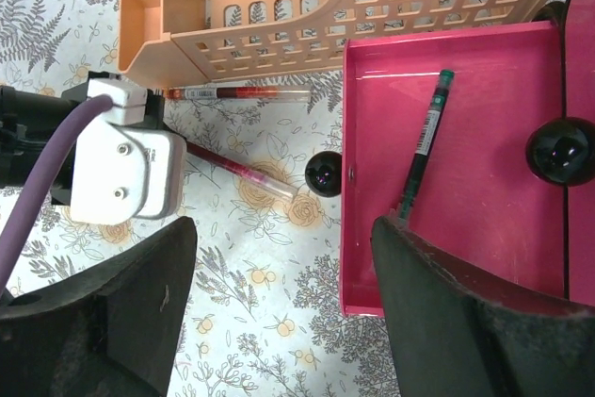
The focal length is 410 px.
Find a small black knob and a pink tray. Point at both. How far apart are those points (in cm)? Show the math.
Small black knob: at (324, 166), depth ≈ 26.3 cm
Pink tray: at (488, 212), depth ≈ 25.4 cm
Gap in the image plane ≈ 10.6 cm
Depth gap = 26.3 - 25.4 = 0.9 cm
Total distance = √(gap in the image plane² + depth gap²) = √(10.6² + 0.9²) = 10.6 cm
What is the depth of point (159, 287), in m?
0.106
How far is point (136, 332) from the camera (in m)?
0.090
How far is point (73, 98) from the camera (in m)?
0.253
